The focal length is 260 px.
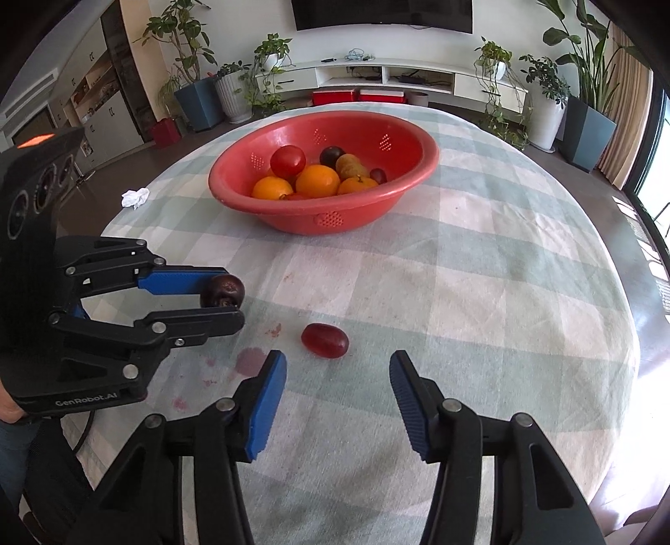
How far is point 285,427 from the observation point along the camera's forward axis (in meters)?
0.126

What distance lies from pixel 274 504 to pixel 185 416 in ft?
0.263

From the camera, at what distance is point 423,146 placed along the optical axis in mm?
176

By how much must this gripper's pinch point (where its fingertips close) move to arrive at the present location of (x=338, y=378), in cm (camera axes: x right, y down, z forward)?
(0.0, 1.3, 1.1)

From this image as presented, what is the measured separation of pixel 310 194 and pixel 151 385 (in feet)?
0.648

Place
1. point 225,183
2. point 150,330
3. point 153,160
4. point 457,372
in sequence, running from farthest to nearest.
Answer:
point 153,160
point 225,183
point 457,372
point 150,330

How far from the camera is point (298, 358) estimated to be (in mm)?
150

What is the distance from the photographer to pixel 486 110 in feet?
3.972

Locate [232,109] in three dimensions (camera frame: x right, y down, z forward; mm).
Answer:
(-893, -1554, 1658)

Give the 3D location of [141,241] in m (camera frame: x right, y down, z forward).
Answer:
(-0.136, -0.034, 0.139)

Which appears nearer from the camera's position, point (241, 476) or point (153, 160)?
point (241, 476)

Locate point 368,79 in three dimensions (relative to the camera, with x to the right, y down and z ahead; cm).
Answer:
(25.1, -163.5, 147.7)

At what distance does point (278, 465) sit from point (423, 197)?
0.784ft

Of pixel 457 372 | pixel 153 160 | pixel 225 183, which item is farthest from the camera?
pixel 153 160

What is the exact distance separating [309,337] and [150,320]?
87 mm

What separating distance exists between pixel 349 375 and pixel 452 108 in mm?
2280

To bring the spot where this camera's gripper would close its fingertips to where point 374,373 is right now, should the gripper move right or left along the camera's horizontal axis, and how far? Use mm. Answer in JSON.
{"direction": "right", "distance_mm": 21}

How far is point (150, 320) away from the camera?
100 mm

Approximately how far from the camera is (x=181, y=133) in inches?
75.65

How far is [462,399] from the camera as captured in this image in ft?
0.402

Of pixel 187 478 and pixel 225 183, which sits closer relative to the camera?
pixel 187 478

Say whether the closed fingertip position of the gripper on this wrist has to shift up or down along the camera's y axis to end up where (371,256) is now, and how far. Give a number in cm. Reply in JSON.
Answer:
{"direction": "up", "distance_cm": 6.1}

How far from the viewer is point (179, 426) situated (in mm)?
67

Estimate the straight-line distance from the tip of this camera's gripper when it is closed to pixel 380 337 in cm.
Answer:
3.5

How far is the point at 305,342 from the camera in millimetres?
144

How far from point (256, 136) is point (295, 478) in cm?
29.5
